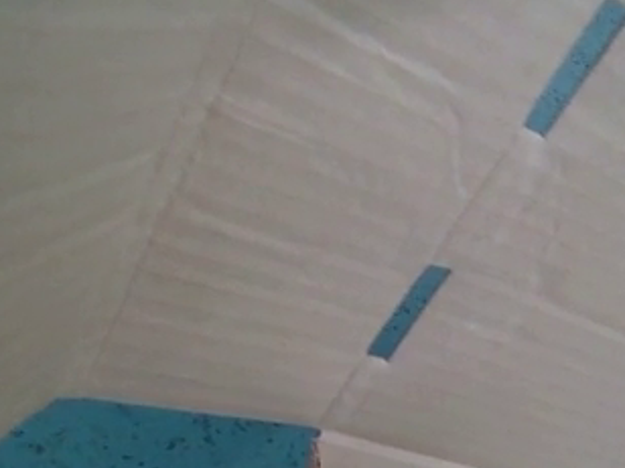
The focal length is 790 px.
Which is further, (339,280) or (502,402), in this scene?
(502,402)

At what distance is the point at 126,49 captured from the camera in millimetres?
89

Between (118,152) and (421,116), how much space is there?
3.6 cm

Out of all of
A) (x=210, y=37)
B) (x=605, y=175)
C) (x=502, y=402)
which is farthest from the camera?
(x=502, y=402)

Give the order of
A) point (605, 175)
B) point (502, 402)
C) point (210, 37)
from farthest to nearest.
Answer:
point (502, 402), point (605, 175), point (210, 37)

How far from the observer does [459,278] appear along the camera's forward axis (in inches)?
4.59

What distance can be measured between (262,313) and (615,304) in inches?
2.30

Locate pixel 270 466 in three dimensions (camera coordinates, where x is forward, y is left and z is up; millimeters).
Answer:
(259, 14, -77)

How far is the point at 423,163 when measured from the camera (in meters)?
0.105

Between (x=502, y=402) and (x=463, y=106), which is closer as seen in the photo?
(x=463, y=106)

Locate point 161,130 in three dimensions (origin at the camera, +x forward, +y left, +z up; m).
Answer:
(0.096, 0.017, 0.012)

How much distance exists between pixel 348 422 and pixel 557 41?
6.7 cm

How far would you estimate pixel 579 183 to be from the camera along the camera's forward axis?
4.40 inches

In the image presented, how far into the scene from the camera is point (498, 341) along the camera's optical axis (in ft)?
0.411

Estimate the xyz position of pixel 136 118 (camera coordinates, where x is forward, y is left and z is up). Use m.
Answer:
(0.093, 0.019, 0.012)

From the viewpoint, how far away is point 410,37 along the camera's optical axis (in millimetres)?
96

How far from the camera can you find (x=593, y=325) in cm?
12.7

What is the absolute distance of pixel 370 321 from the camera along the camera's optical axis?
0.117 m

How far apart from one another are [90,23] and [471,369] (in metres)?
0.077

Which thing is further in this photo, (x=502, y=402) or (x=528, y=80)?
(x=502, y=402)

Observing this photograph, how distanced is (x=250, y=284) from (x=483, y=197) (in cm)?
3.4

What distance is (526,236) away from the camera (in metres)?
0.115
